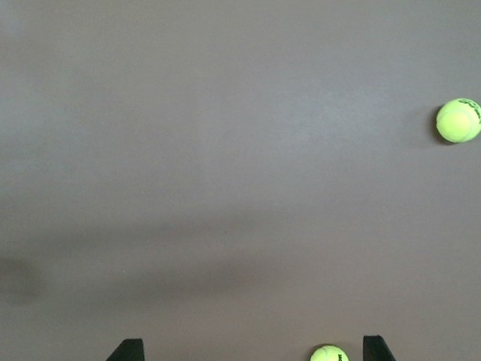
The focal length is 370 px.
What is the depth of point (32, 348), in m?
0.66
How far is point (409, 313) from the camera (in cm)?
64.8
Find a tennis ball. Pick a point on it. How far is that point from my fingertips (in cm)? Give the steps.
Where the fingertips would meet: pixel (254, 342), depth: about 16.4 cm
Tennis ball: pixel (461, 118), depth: about 54.8 cm
Forward = object depth - fingertip depth = 54.8 - 16.4 = 38.4 cm
Right of the fingertips: about 28.2 cm
Down from the fingertips: about -19.1 cm
Distance = sqrt(forward^2 + right^2 + down^2) = sqrt(38.4^2 + 28.2^2 + (-19.1)^2) = 51.3 cm
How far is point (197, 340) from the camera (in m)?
0.66
